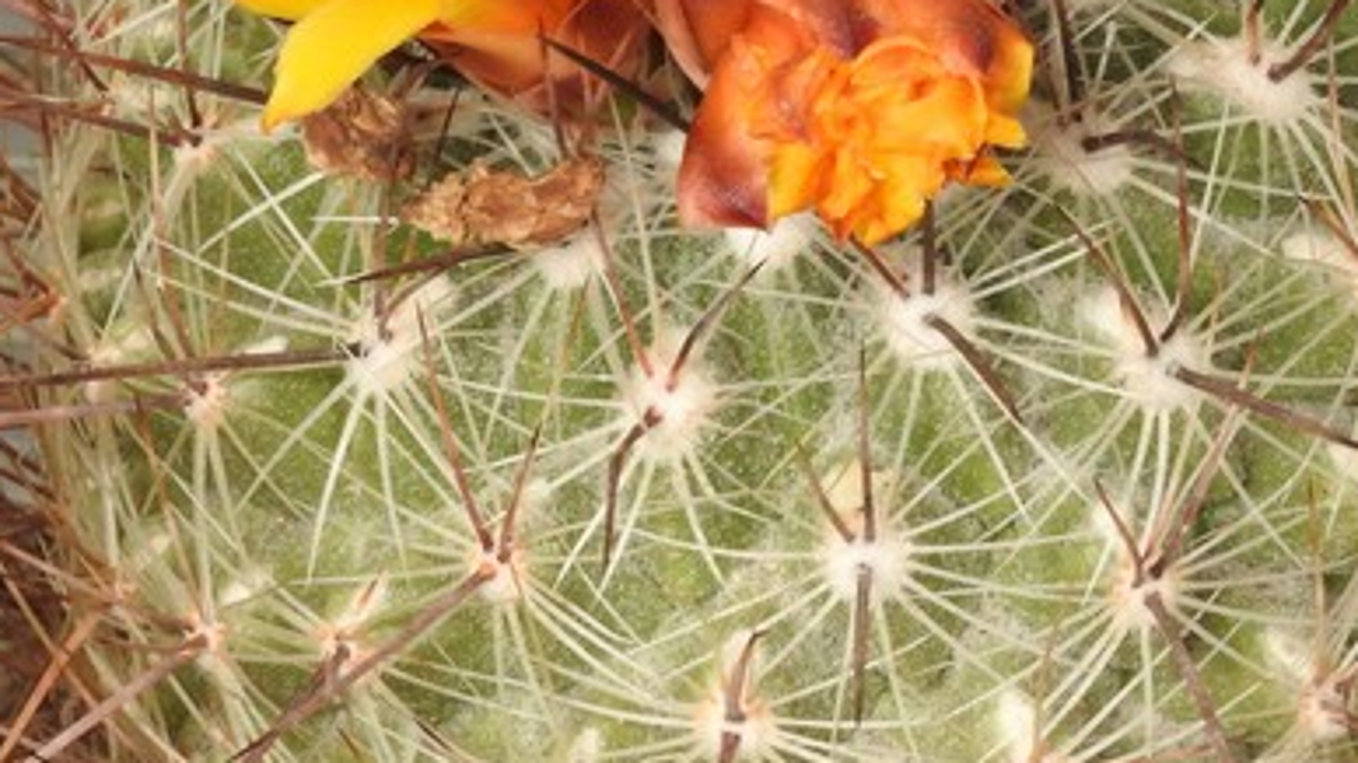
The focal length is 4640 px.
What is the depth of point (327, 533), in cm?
26.6
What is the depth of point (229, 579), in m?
0.27
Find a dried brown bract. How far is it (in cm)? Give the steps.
Position in the image: (509, 204)
Opposite edges: (407, 218), (603, 190)
Size in pixels = √((603 − 407)² + (218 − 190)²) = 198 px
Physical size ≈ 1.1 cm
Depth = focal length × physical size ÷ size in pixels = 4640 × 1.1 ÷ 198 = 25.8 cm
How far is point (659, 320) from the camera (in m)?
0.26
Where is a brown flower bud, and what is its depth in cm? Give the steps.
Position in the image: (852, 85)
Opposite edges: (677, 176), (1002, 12)
Size in pixels = √((1002 − 677)² + (176 − 12)²) = 364 px
Physical size ≈ 1.9 cm
Depth = focal length × physical size ÷ size in pixels = 4640 × 1.9 ÷ 364 = 24.2 cm
